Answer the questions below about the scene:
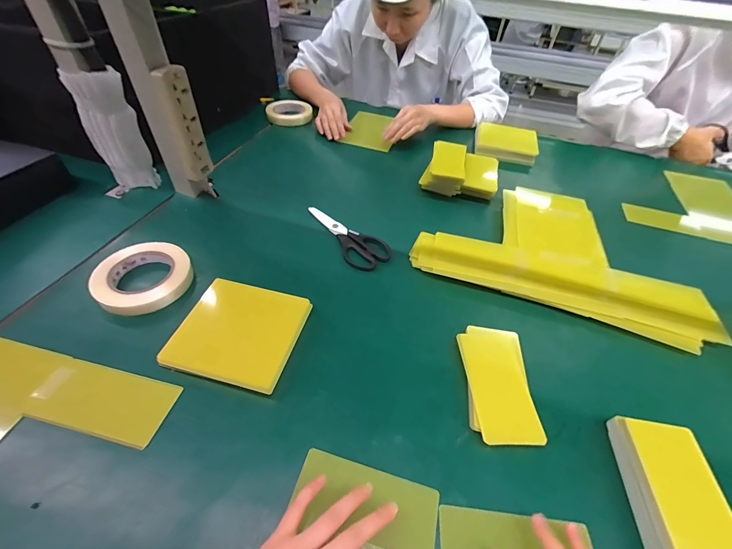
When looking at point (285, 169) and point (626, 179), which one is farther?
point (626, 179)

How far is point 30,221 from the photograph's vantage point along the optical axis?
0.547 metres

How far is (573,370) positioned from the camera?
439 mm

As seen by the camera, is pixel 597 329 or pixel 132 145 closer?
pixel 597 329

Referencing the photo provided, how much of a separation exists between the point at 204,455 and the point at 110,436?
0.317 ft

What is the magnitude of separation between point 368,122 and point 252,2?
0.390 m

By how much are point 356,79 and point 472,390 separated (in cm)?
97.2

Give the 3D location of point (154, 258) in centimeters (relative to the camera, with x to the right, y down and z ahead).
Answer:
(-31.6, -2.5, 49.3)

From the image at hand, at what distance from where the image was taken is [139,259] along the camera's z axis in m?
0.484

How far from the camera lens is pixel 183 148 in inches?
20.16

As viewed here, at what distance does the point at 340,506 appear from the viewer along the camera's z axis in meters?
0.290

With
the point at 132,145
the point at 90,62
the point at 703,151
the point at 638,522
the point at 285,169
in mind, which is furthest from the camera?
the point at 703,151

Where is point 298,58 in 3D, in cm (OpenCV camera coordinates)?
(-19.6, -62.6, 95.8)

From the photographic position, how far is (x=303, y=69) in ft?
3.201

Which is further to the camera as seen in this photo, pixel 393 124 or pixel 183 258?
pixel 393 124

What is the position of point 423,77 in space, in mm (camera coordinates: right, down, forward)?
(167, -572, 958)

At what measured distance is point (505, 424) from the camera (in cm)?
36.0

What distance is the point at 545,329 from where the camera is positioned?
1.567ft

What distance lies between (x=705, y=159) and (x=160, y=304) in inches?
49.02

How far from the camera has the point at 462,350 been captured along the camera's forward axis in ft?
1.389

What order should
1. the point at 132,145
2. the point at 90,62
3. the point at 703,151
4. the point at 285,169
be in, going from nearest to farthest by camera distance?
1. the point at 90,62
2. the point at 132,145
3. the point at 285,169
4. the point at 703,151

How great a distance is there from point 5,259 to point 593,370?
91.7cm

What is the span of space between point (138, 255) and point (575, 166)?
1.072 meters
